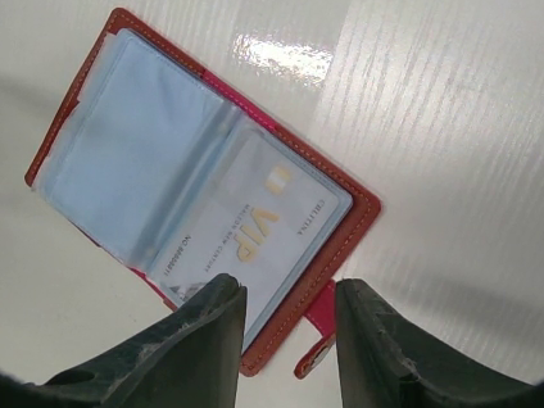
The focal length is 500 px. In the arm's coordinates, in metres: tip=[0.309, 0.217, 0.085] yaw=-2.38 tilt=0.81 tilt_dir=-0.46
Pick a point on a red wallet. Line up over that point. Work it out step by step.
Red wallet: at (309, 297)
Going straight down, the gripper lands at: (348, 249)
Gap right in the picture ≈ -0.016 m
Gap up in the picture ≈ -0.022 m
Picture right, in the arm's axes = (cos(yaw), sin(yaw)) = (cos(-2.38), sin(-2.38)) = (-0.724, -0.690)
Picture up, in the arm's axes = (-sin(yaw), cos(yaw)) = (0.690, -0.724)
Move = gap right * picture right + gap up * picture up = -0.016 * (-0.724, -0.690) + (-0.022) * (0.690, -0.724) = (-0.004, 0.027) m
Goal = tip + move = (0.309, 0.217) + (-0.004, 0.027) = (0.305, 0.244) m
Length of the move = sqrt((-0.004)^2 + 0.027^2) = 0.027 m
Lined up already (within 0.02 m)? 0.027 >= 0.02, so no
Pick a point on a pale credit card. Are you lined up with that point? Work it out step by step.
Pale credit card: at (264, 213)
Going straight down, the gripper lands at: (348, 249)
Gap right in the picture ≈ -0.036 m
Gap up in the picture ≈ 0.015 m
Picture right, in the arm's axes = (cos(yaw), sin(yaw)) = (cos(-2.38), sin(-2.38)) = (-0.724, -0.690)
Picture up, in the arm's axes = (-sin(yaw), cos(yaw)) = (0.690, -0.724)
Move = gap right * picture right + gap up * picture up = -0.036 * (-0.724, -0.690) + 0.015 * (0.690, -0.724) = (0.036, 0.014) m
Goal = tip + move = (0.309, 0.217) + (0.036, 0.014) = (0.345, 0.231) m
Length of the move = sqrt(0.036^2 + 0.014^2) = 0.039 m
Lined up (within 0.02 m)? 0.039 >= 0.02, so no
